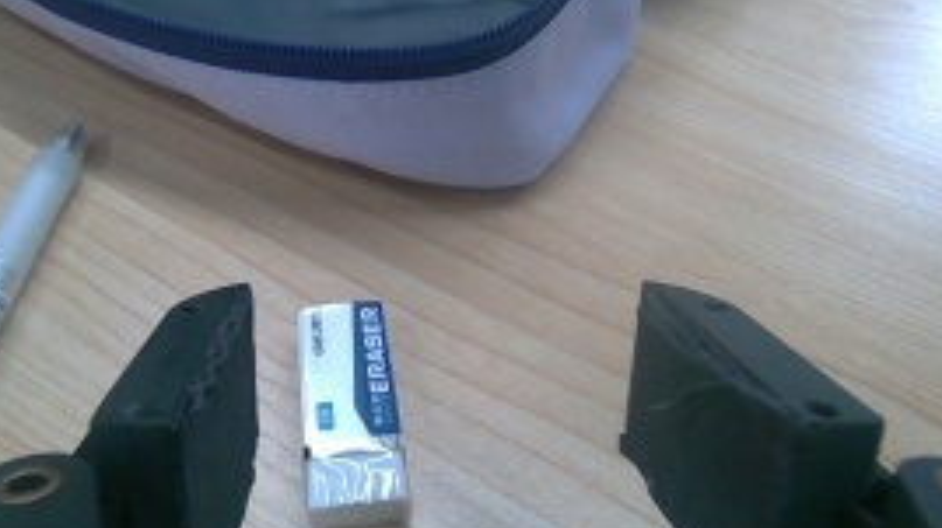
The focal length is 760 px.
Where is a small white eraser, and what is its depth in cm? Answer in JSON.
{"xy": [351, 414], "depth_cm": 13.6}
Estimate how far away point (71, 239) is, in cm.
18.3
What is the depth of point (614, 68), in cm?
19.9
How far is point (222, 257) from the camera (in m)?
0.177
